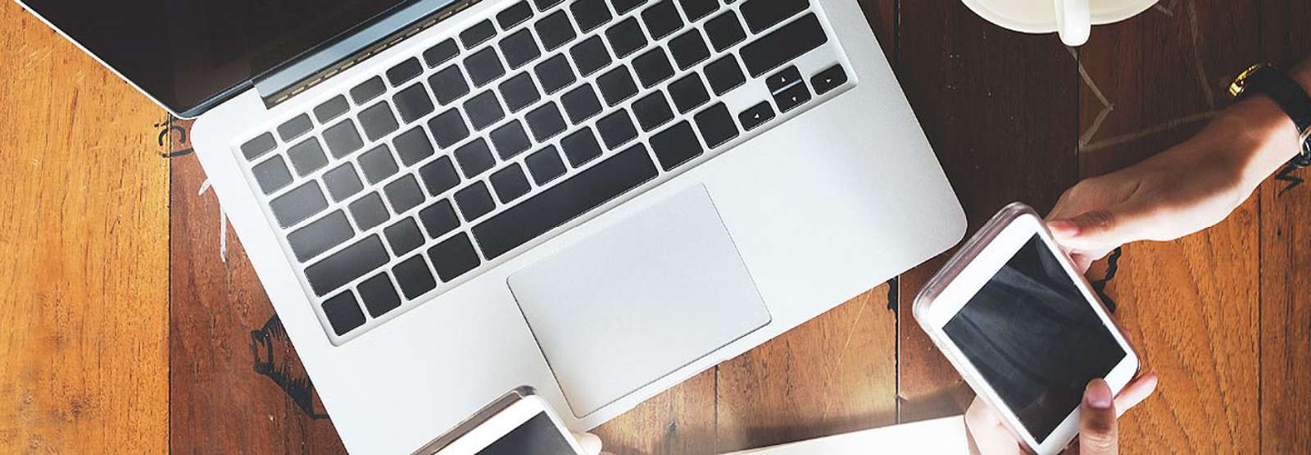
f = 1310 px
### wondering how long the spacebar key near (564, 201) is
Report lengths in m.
0.086 m

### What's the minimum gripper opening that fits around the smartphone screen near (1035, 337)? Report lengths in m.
0.059 m

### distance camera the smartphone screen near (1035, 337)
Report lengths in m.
0.589 m

